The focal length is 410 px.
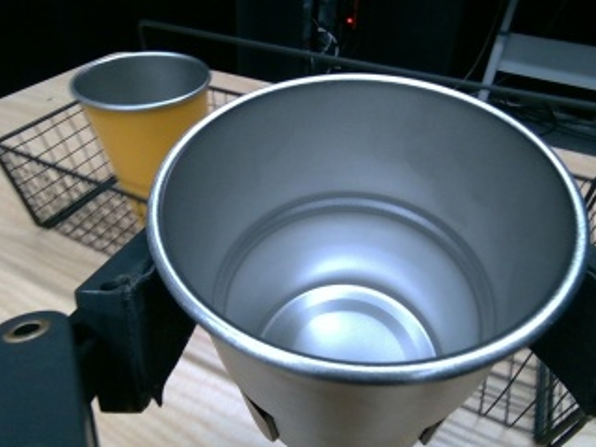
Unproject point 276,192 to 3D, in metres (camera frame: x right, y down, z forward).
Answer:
(-0.005, -0.008, 0.101)

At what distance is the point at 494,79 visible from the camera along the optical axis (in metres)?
1.679

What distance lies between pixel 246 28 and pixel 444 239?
1.616 m

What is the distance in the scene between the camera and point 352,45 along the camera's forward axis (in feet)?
6.176

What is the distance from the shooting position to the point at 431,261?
107 mm

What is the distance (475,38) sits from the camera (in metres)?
1.647

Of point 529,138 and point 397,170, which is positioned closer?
point 529,138

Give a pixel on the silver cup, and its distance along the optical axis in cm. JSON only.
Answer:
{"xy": [362, 252], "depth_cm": 11.7}

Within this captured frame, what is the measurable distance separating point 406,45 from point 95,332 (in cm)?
177.3

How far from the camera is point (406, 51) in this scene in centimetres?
161.8

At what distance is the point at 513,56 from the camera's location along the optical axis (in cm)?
151.3

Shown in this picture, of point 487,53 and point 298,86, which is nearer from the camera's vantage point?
point 298,86

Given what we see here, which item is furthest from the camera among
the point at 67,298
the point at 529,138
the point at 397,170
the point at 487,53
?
the point at 487,53

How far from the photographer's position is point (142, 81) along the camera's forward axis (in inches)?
11.79

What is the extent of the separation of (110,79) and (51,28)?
0.955m

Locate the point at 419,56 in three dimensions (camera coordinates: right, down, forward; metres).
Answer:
(0.477, -0.652, 1.554)

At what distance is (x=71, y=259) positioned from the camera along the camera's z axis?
0.300m

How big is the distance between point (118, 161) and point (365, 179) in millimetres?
214

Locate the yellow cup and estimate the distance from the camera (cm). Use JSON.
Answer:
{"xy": [144, 107], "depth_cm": 23.2}
